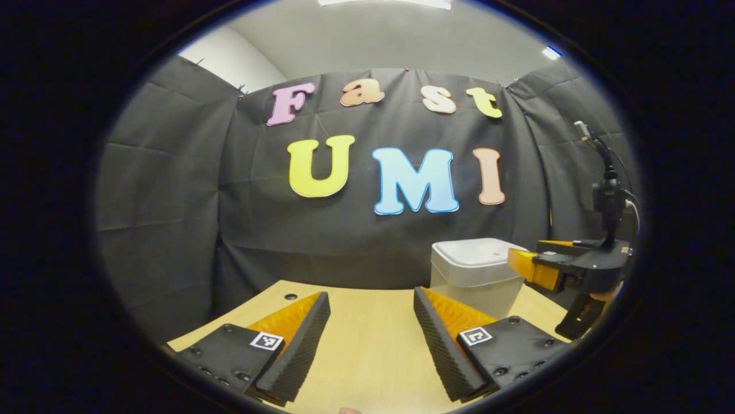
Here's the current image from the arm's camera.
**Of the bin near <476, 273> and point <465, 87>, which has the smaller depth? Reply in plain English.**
Of the bin near <476, 273> and point <465, 87>, the lower depth value goes to the bin near <476, 273>.

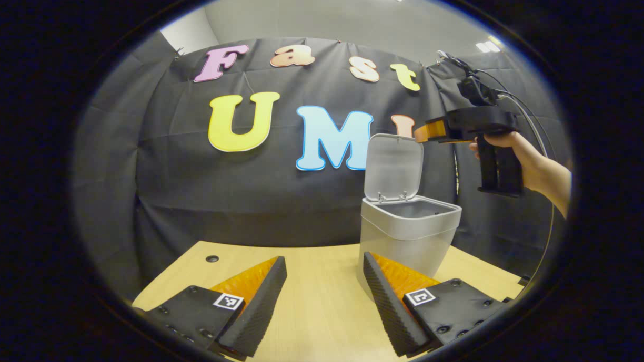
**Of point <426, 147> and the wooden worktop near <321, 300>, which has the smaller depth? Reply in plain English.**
Of point <426, 147> and the wooden worktop near <321, 300>, the lower depth value goes to the wooden worktop near <321, 300>.

